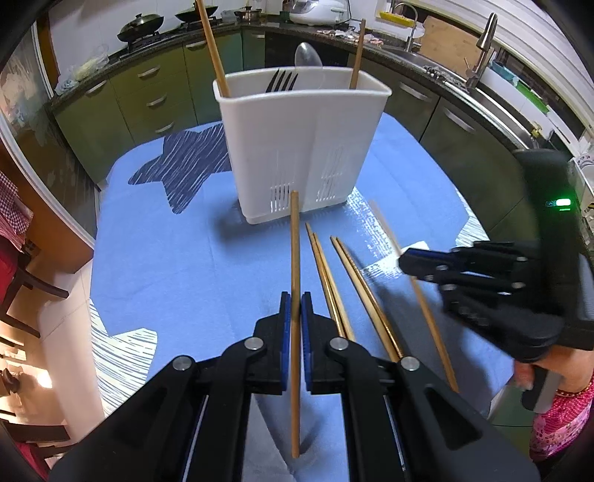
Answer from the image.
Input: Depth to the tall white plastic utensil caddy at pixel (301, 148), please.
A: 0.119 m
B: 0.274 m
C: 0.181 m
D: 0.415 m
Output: C: 0.181 m
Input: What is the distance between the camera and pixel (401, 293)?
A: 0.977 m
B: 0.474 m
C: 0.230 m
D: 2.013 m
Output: C: 0.230 m
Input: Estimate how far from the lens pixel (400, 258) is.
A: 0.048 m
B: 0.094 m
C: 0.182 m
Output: C: 0.182 m
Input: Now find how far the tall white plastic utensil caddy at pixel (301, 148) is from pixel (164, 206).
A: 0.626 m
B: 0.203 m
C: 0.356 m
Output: B: 0.203 m
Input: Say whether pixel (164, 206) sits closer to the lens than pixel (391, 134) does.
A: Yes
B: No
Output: A: Yes
